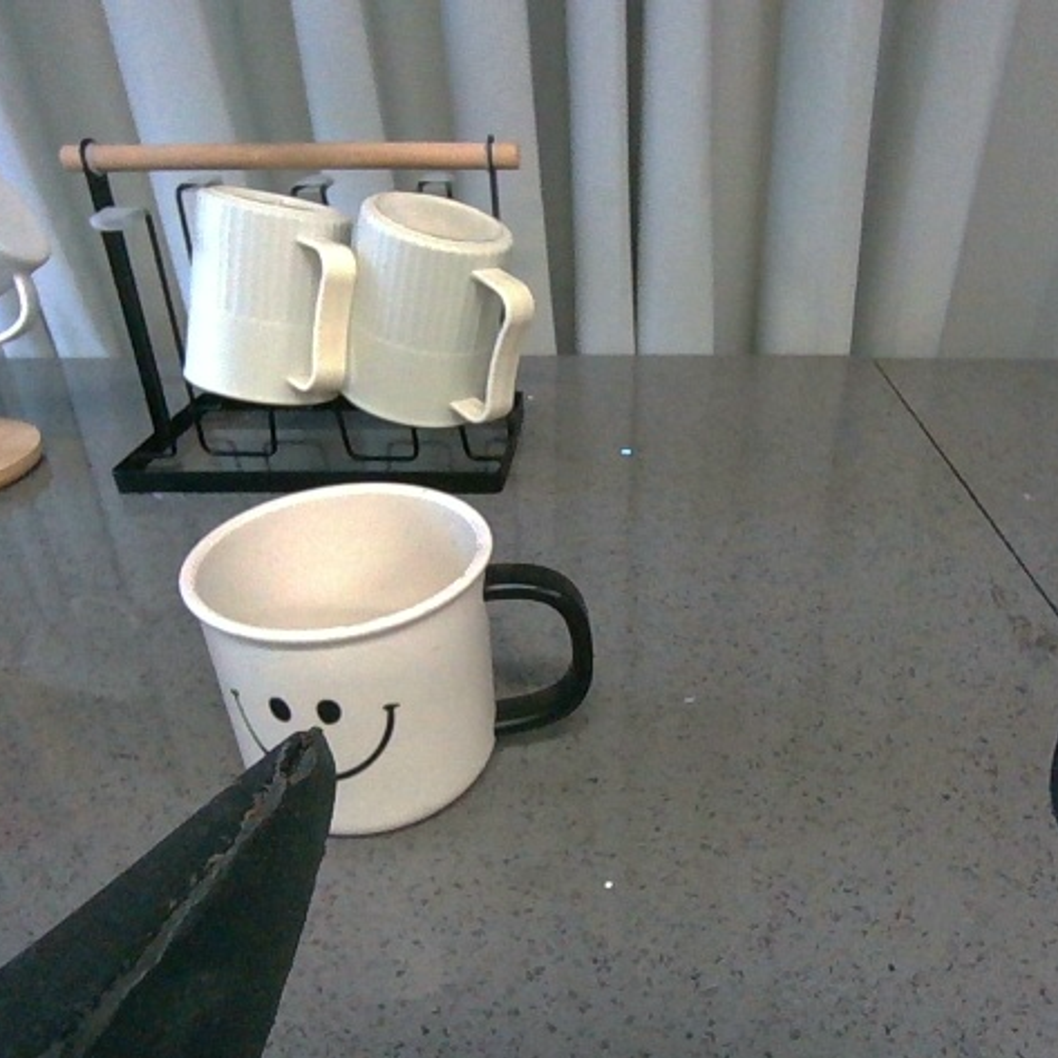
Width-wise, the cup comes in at 0.113m.
